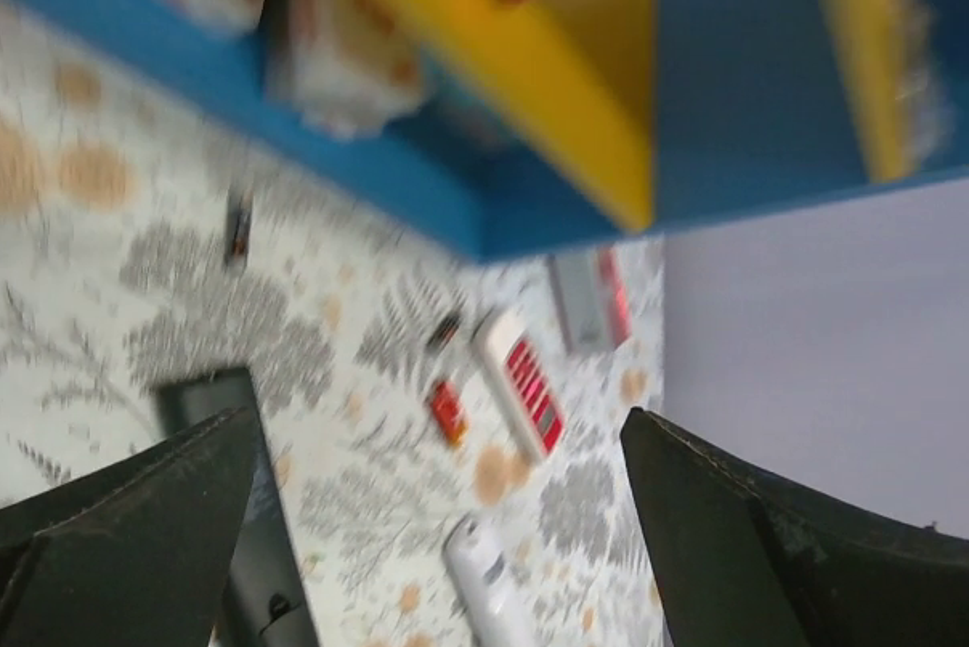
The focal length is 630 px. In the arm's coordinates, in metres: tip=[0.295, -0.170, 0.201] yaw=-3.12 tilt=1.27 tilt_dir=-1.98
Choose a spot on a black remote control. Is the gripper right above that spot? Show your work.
Black remote control: at (263, 623)
Spot straight below the gripper: (82, 437)
Error right in the picture ≈ 0.081 m
Error up in the picture ≈ -0.085 m
Picture right, in the arm's axes = (cos(yaw), sin(yaw)) = (cos(-3.12), sin(-3.12)) = (-1.000, -0.022)
Picture up, in the arm's axes = (-sin(yaw), cos(yaw)) = (0.022, -1.000)
Move = error right * picture right + error up * picture up = 0.081 * (-1.000, -0.022) + (-0.085) * (0.022, -1.000) = (-0.083, 0.083) m
Goal = tip + move = (0.295, -0.170) + (-0.083, 0.083) = (0.212, -0.087) m
Length of the move = sqrt((-0.083)^2 + 0.083^2) = 0.117 m
Lined up (within 0.02 m)? 0.117 >= 0.02, so no
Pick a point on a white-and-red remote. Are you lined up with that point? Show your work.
White-and-red remote: at (507, 350)
Spot straight below the gripper: (82, 437)
Error right in the picture ≈ 0.294 m
Error up in the picture ≈ 0.076 m
Picture right, in the arm's axes = (cos(yaw), sin(yaw)) = (cos(-3.12), sin(-3.12)) = (-1.000, -0.022)
Picture up, in the arm's axes = (-sin(yaw), cos(yaw)) = (0.022, -1.000)
Move = error right * picture right + error up * picture up = 0.294 * (-1.000, -0.022) + 0.076 * (0.022, -1.000) = (-0.292, -0.082) m
Goal = tip + move = (0.295, -0.170) + (-0.292, -0.082) = (0.003, -0.252) m
Length of the move = sqrt((-0.292)^2 + (-0.082)^2) = 0.303 m
Lined up (within 0.02 m)? 0.303 >= 0.02, so no
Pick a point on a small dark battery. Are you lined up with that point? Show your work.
Small dark battery: at (239, 199)
Spot straight below the gripper: (82, 437)
Error right in the picture ≈ 0.063 m
Error up in the picture ≈ 0.124 m
Picture right, in the arm's axes = (cos(yaw), sin(yaw)) = (cos(-3.12), sin(-3.12)) = (-1.000, -0.022)
Picture up, in the arm's axes = (-sin(yaw), cos(yaw)) = (0.022, -1.000)
Move = error right * picture right + error up * picture up = 0.063 * (-1.000, -0.022) + 0.124 * (0.022, -1.000) = (-0.060, -0.125) m
Goal = tip + move = (0.295, -0.170) + (-0.060, -0.125) = (0.235, -0.295) m
Length of the move = sqrt((-0.060)^2 + (-0.125)^2) = 0.139 m
Lined up (within 0.02 m)? 0.139 >= 0.02, so no
